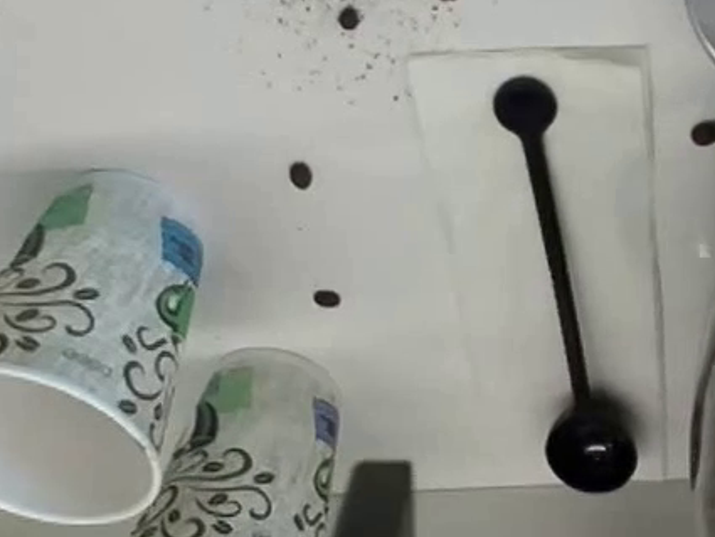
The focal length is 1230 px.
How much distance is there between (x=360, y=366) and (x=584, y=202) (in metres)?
0.142

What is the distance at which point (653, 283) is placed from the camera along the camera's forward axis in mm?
475

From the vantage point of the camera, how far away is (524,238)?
1.554ft

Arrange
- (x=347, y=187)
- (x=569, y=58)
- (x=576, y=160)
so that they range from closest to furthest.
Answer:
(x=569, y=58) < (x=576, y=160) < (x=347, y=187)

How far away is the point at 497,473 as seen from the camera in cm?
58.4

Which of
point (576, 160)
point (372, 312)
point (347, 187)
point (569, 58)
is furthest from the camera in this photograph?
point (372, 312)

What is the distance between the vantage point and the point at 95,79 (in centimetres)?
46.4

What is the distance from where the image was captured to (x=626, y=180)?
0.443m

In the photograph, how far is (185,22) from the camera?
1.436 feet

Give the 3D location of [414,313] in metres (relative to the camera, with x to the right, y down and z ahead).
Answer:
(0.024, 0.019, 0.516)

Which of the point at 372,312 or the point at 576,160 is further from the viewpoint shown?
the point at 372,312

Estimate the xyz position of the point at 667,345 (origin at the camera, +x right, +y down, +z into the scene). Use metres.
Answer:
(0.128, 0.032, 0.499)

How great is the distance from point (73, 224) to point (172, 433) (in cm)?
15.1

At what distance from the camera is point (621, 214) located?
1.488ft

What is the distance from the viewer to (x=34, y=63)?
0.463 metres

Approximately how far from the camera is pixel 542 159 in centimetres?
43.9

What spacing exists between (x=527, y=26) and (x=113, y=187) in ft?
0.563

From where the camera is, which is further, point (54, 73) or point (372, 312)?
point (372, 312)

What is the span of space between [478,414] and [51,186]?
204 mm

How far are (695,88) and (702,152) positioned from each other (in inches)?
1.05

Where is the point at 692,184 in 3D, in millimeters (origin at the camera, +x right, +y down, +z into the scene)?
(121, -31, 440)

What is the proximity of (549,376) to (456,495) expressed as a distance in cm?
10.2
